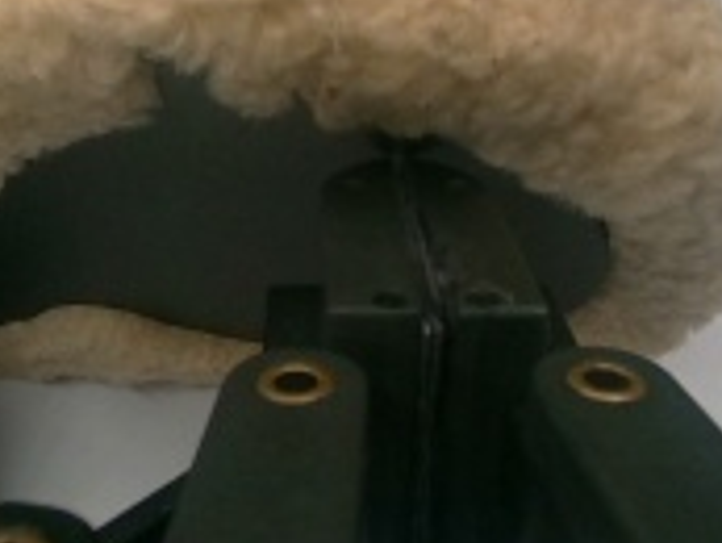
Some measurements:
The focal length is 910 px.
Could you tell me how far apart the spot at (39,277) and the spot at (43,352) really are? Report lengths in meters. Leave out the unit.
0.024

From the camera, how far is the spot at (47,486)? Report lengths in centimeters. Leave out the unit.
18.2

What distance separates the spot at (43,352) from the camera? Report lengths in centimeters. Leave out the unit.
18.4

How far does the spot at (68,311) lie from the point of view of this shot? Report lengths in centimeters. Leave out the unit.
17.7

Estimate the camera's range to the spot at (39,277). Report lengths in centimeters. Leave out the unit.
16.6

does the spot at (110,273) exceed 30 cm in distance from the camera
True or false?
False.

